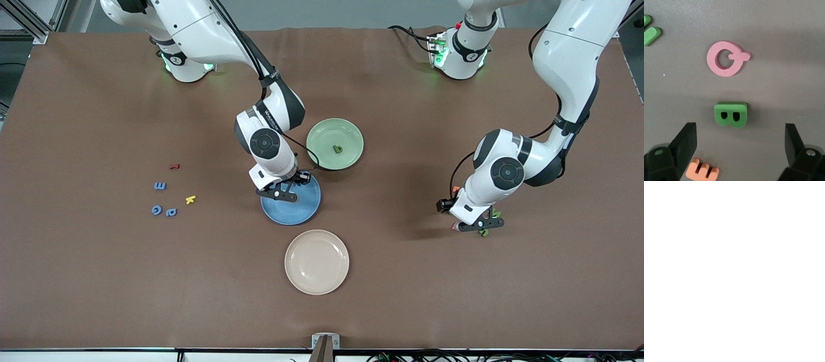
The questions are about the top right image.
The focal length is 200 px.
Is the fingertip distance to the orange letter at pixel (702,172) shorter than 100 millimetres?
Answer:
yes
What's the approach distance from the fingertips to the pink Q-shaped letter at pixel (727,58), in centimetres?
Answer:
about 2.5 centimetres
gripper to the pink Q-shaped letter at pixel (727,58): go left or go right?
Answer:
left
